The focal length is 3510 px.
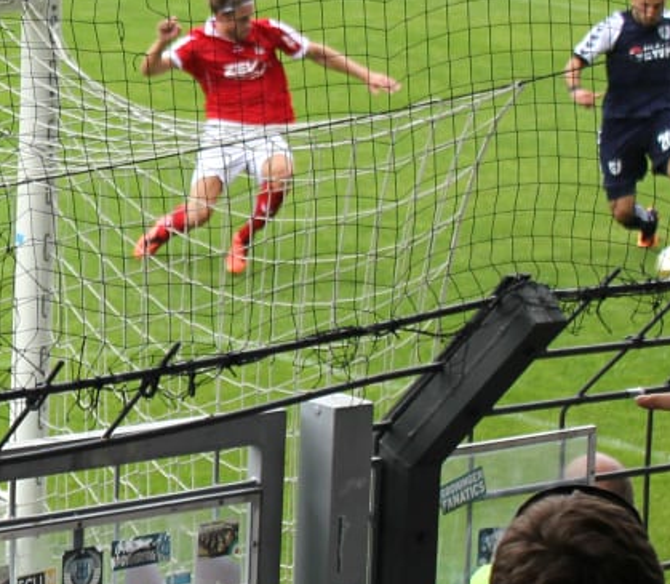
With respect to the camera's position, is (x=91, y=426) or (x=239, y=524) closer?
(x=239, y=524)

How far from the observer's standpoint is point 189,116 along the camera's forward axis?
21014 millimetres

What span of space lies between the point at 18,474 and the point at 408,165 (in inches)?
377

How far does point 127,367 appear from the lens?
386 inches

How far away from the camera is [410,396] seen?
7016 millimetres

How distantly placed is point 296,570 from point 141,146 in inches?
314

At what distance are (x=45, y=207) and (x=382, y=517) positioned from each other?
396 centimetres

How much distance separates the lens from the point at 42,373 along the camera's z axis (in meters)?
8.27

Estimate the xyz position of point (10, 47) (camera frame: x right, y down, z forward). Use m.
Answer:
(-1.53, -1.15, 16.52)

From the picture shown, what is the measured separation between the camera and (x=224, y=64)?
56.7 feet

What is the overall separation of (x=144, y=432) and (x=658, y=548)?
6034 mm

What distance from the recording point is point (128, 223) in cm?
1534

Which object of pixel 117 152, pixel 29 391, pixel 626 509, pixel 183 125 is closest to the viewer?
pixel 626 509

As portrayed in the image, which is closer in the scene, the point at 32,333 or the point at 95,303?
the point at 32,333

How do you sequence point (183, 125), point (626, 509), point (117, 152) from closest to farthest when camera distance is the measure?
point (626, 509) → point (117, 152) → point (183, 125)

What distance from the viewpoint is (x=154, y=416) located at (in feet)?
38.1

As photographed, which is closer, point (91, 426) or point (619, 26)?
point (91, 426)

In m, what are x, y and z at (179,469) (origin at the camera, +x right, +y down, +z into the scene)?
(-0.53, 0.61, 12.02)

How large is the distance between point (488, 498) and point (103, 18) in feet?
59.4

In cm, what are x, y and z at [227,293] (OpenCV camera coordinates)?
(-42, 1, 1362)

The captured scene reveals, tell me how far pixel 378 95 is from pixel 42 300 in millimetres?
11430

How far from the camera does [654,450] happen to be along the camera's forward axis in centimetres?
1411

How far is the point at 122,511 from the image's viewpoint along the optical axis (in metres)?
6.17
